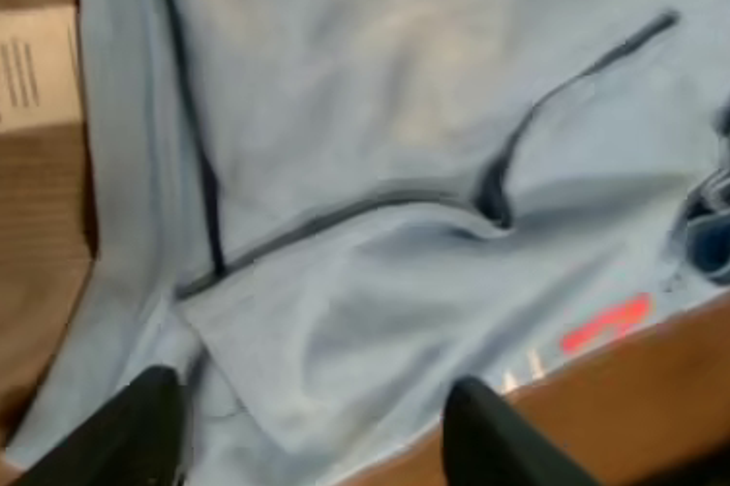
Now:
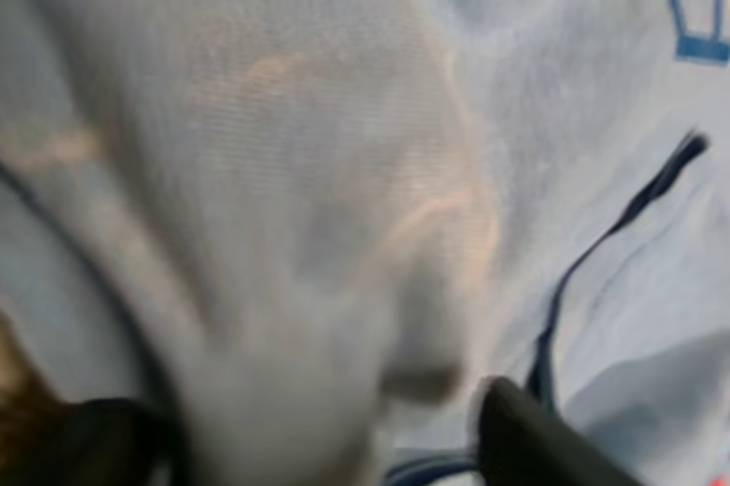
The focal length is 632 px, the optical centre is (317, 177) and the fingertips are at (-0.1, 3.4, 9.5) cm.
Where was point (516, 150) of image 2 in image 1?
out of view
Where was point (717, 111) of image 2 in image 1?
out of view
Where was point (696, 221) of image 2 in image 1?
[659, 82]
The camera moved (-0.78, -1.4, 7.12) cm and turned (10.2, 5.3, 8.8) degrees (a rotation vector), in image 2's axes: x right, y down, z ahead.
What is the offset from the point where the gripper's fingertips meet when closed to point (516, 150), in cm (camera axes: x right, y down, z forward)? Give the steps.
Match in image 1: out of view, so can't triangulate
Estimated depth ≈ 13.5 cm
Right of the camera = (x − centre x) × depth ÷ focal length = (516 − 317) × 13.5 ÷ 632 = 4.3 cm
Down from the camera = (y − centre y) × depth ÷ focal length = (150 − 177) × 13.5 ÷ 632 = -0.6 cm
Offset = (right, down, depth) − fingertips = (4.3, -0.6, 13.5) − (-0.1, 3.4, 9.5) = (4.4, -4.0, 4.0) cm
Between the fingers? no
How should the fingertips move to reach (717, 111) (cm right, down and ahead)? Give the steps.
Match in image 1: out of view, so can't triangulate
Estimated depth ≈ 18.2 cm
Right of the camera = (x − centre x) × depth ÷ focal length = (717 − 317) × 18.2 ÷ 632 = 11.5 cm
Down from the camera = (y − centre y) × depth ÷ focal length = (111 − 177) × 18.2 ÷ 632 = -1.9 cm
Offset = (right, down, depth) − fingertips = (11.5, -1.9, 18.2) − (-0.1, 3.4, 9.5) = (11.6, -5.3, 8.7) cm
Between the fingers? no
